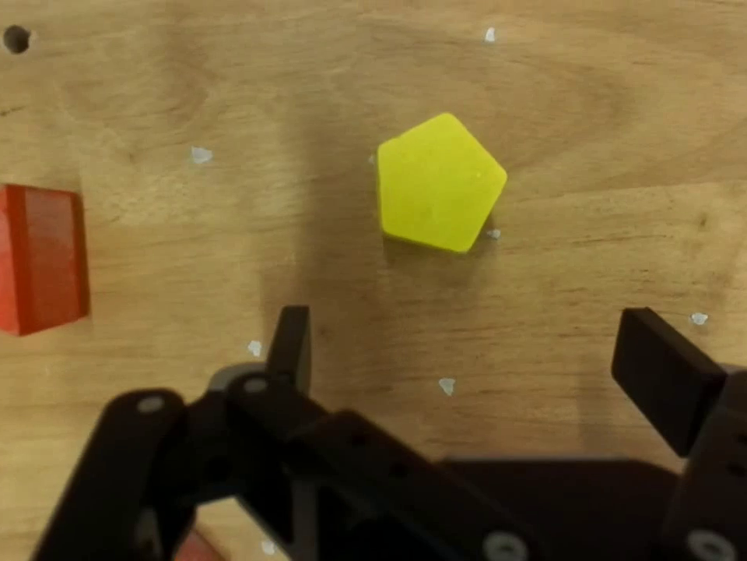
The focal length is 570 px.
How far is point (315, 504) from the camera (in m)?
0.10
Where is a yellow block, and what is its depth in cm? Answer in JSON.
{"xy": [442, 176], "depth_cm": 17.9}
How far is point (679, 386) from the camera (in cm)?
13.2
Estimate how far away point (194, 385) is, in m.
0.21
